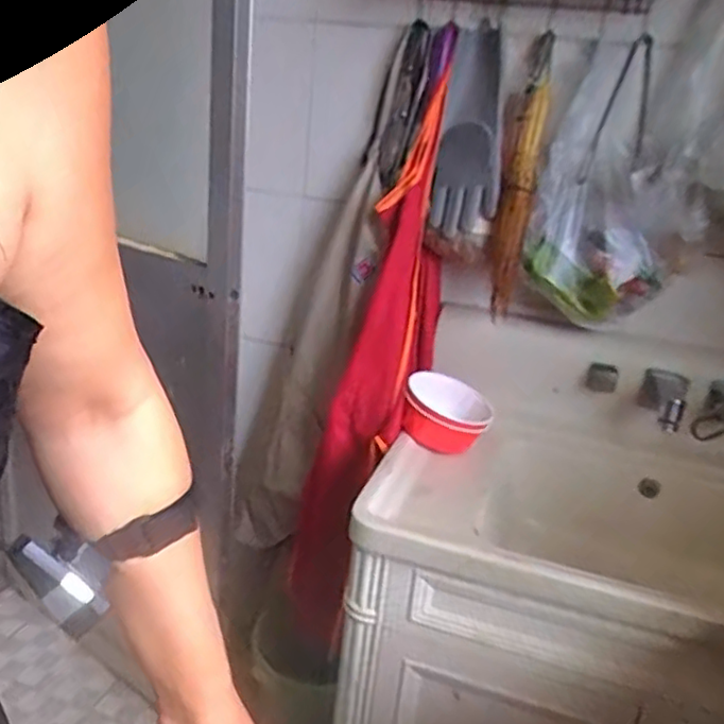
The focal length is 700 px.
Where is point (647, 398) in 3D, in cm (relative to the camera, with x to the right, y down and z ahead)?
(46.9, 6.0, 115.5)

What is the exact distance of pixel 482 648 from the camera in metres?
0.908

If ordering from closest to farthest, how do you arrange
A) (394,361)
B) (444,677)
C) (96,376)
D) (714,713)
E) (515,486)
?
(96,376) → (714,713) → (444,677) → (394,361) → (515,486)

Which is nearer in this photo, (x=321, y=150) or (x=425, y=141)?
(x=425, y=141)

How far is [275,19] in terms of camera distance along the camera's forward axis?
1317 millimetres

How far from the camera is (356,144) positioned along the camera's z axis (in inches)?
50.06

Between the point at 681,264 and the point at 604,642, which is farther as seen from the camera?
the point at 681,264

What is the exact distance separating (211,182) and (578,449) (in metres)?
0.753

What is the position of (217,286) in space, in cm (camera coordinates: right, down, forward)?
(-23.2, -12.1, 112.0)

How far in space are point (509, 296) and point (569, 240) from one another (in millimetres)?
129

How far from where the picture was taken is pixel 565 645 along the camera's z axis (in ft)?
2.859

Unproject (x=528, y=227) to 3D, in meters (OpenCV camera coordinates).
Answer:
(0.263, -0.213, 1.110)

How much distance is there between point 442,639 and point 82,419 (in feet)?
2.158

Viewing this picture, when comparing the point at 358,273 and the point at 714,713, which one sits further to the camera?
the point at 358,273

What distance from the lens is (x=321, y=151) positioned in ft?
4.308

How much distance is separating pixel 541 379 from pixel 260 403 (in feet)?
1.816

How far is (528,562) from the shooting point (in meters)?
0.847

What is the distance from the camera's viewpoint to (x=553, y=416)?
1228 mm

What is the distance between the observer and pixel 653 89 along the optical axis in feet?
3.755

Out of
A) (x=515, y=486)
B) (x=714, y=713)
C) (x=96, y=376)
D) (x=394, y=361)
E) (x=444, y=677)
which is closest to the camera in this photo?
(x=96, y=376)

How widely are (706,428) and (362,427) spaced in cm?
53.6

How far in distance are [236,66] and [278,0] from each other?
0.391 m

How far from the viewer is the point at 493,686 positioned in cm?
93.0
